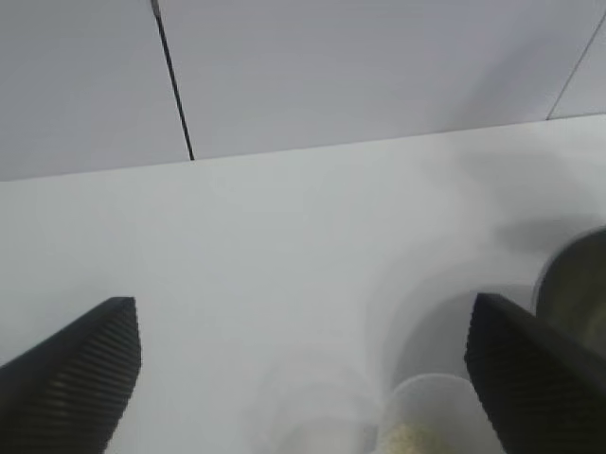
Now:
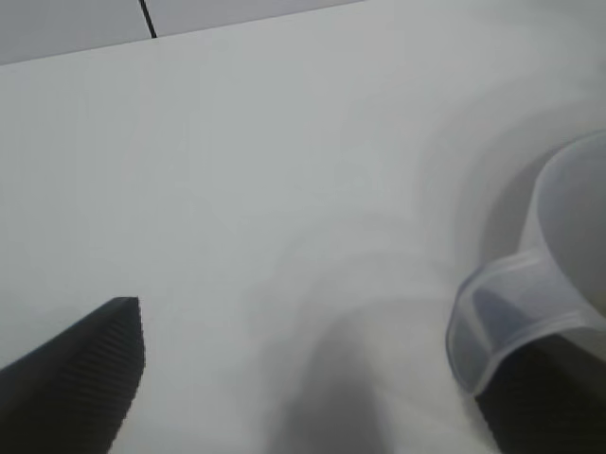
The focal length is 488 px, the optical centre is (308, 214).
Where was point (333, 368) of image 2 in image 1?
[299, 438]
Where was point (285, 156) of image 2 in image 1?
[278, 284]
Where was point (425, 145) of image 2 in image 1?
[367, 285]
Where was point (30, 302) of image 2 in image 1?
hidden
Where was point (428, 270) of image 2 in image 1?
[358, 379]
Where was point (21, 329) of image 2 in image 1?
hidden
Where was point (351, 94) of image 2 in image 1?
[324, 235]
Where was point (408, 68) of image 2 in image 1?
[364, 217]
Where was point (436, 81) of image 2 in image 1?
[380, 231]
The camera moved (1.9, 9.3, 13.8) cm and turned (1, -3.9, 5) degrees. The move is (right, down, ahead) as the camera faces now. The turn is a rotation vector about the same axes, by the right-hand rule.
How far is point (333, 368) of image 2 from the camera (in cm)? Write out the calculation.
Same point in image 1: (299, 438)
Lens distortion: small
With the camera's turn undone = (299, 438) rotated by (-1, 3.9, -5) degrees = (352, 447)
Disparity in y = 447 - 368 = 79 px
Pixels from centre = 447 - 214 = 233 px
Depth = (focal length * move down - pixels from centre * move ahead) / disparity = (488 * 9.3 - 233 * 13.8) / 79 = (4538.4 - 3215.4) / 79 = 1323 / 79 = 16.7 cm
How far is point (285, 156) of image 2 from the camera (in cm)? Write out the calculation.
Same point in image 1: (278, 284)
Lens distortion: small
With the camera's turn undone = (278, 284) rotated by (-1, 3.9, -5) degrees = (318, 294)
Disparity in y = 294 - 156 = 138 px
Pixels from centre = 294 - 214 = 80 px
Depth = (focal length * move down - pixels from centre * move ahead) / disparity = (488 * 9.3 - 80 * 13.8) / 138 = (4538.4 - 1104) / 138 = 3434.4 / 138 = 24.9 cm
